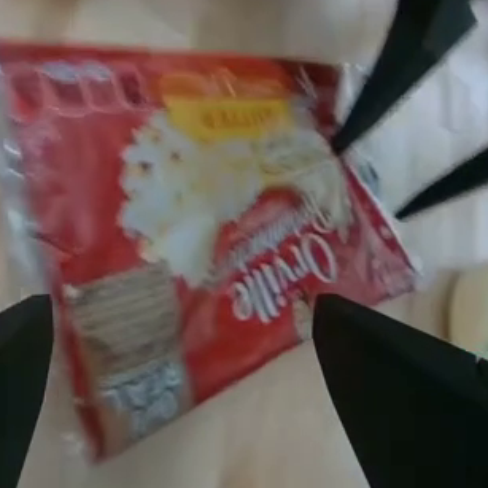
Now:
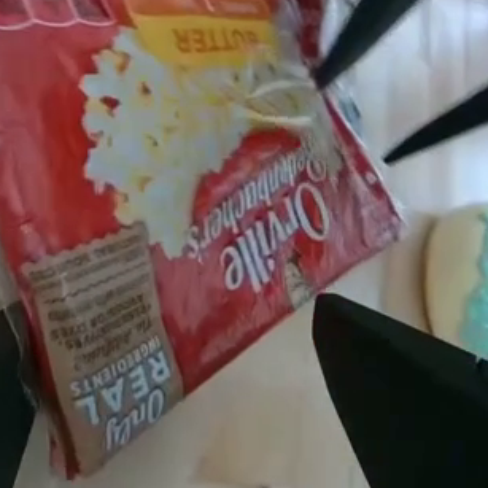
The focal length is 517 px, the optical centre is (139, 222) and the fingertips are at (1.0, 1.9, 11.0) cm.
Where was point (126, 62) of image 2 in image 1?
[160, 136]
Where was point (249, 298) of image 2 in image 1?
[257, 328]
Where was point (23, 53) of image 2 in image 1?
[81, 132]
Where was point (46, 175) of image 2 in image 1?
[88, 223]
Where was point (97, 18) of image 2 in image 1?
[140, 105]
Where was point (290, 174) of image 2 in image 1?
[298, 225]
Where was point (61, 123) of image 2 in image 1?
[104, 183]
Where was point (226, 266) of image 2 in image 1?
[235, 299]
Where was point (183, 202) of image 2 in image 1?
[204, 244]
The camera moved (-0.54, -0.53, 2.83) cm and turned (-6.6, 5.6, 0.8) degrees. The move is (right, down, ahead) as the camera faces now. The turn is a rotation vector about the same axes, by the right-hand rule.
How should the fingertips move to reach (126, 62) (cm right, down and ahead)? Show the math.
Same point in image 1: (160, 136)
Lens distortion: small
Corrected for the turn = (160, 136) rotated by (6.6, -5.6, -0.8) degrees = (108, 73)
Disparity in x = 108 − 126 = -18 px
Pixels from centre = 108 − 139 = -31 px
Depth = (focal length × move right − pixels from centre × move ahead) ÷ disparity = (517 × (-0.54) − (-31) × 2.83) ÷ (-18) = (-279.18 − (-87.73)) ÷ (-18) = -191.45 ÷ (-18) = 10.6 cm
Right of the camera = (x − centre x) × depth ÷ focal length = (126 − 139) × 10.6 ÷ 517 = -0.3 cm
Down from the camera = (y − centre y) × depth ÷ focal length = (62 − 222) × 10.6 ÷ 517 = -3.3 cm
From the fingertips = (right, down, depth) − fingertips = (-0.3, -3.3, 10.6) − (1.0, 1.9, 11.0) = (-1.3, -5.2, -0.4) cm
Would closing now pinch that exact spot? no
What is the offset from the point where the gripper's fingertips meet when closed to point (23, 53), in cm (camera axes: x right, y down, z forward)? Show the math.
Same point in image 1: (81, 132)
Lens distortion: small, but the point shifts too little to triangulate reliably
Estimated depth ≈ 9.7 cm
Right of the camera = (x − centre x) × depth ÷ focal length = (23 − 139) × 9.7 ÷ 517 = -2.2 cm
Down from the camera = (y − centre y) × depth ÷ focal length = (53 − 222) × 9.7 ÷ 517 = -3.2 cm
From the fingertips = (right, down, depth) − fingertips = (-2.2, -3.2, 9.7) − (1.0, 1.9, 11.0) = (-3.2, -5.1, -1.3) cm
Would closing now pinch that exact spot? no
